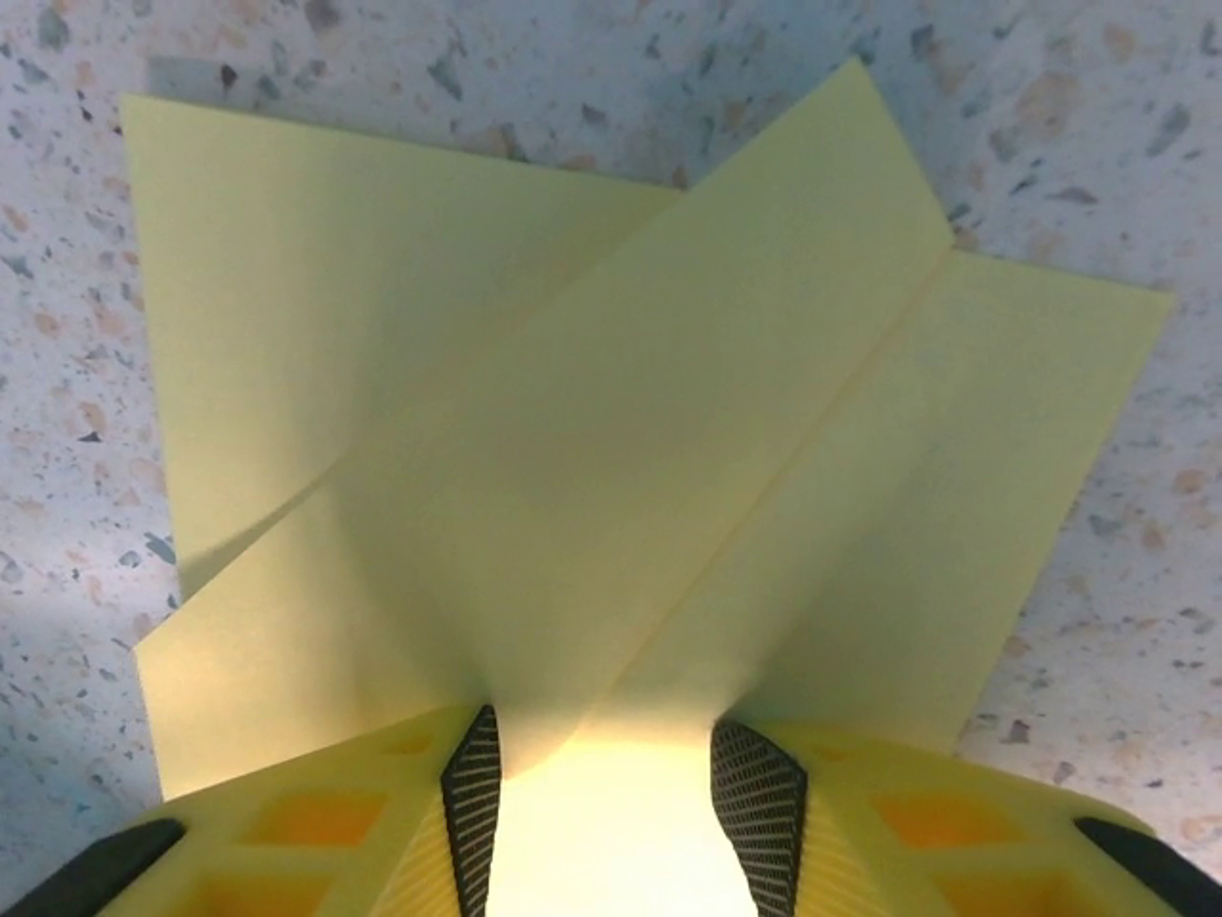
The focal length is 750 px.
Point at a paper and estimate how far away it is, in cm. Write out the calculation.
Location: (701, 459)
Endpoints: (465, 359), (857, 725)
Size in pixels = √((857 − 465)² + (725 − 359)²) = 536 px
Physical size ≈ 5.8 cm
Depth = focal length × physical size / size in pixels = 750 × 5.8 / 536 = 8.1 cm
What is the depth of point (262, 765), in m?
0.104
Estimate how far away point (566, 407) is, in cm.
7.6
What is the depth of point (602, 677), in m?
0.087
